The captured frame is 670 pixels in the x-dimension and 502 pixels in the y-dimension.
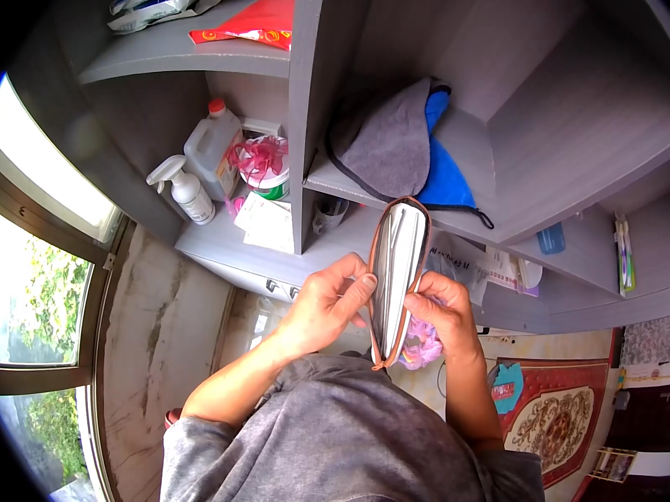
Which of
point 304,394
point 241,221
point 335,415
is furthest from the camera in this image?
point 241,221

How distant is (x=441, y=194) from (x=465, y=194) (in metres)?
0.035

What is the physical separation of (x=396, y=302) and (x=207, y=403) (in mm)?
271

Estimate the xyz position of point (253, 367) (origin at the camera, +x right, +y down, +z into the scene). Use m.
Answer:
(-0.089, 0.123, 0.245)

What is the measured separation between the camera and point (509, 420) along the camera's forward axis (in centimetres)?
112.4

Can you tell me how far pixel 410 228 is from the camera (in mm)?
285

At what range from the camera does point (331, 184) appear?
0.291 m

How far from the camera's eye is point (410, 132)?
259 millimetres

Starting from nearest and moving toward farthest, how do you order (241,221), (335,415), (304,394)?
1. (335,415)
2. (304,394)
3. (241,221)

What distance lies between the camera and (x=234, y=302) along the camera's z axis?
1.231 m

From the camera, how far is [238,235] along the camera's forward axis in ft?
1.906

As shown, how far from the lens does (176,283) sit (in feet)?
2.181

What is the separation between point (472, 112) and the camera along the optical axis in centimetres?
36.8

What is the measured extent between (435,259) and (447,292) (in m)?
0.341

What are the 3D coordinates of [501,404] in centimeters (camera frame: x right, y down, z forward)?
(73.5, 71.3, 83.0)

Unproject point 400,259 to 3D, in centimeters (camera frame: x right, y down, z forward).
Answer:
(7.5, 1.0, 28.8)

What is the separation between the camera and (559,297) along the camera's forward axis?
63.8 cm

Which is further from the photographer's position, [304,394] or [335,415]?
[304,394]

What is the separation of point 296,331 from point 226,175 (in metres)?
0.436

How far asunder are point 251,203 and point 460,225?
46.5 cm

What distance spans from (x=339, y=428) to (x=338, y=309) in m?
0.130

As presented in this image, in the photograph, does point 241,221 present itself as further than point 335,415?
Yes
